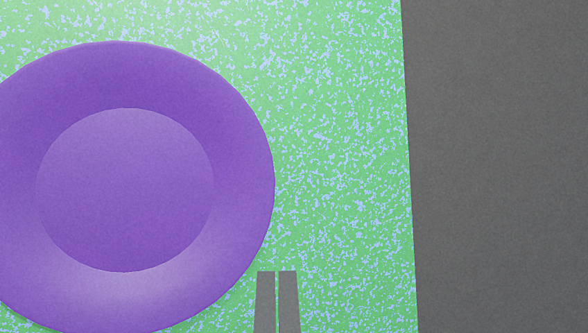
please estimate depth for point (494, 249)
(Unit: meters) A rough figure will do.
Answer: 1.50
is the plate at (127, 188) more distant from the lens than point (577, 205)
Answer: nope
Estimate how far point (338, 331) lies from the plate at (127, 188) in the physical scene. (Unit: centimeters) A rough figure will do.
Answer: 28
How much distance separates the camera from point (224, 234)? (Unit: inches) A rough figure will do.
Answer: 17
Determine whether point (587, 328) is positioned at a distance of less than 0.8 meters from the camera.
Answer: nope
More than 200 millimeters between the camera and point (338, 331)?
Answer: yep
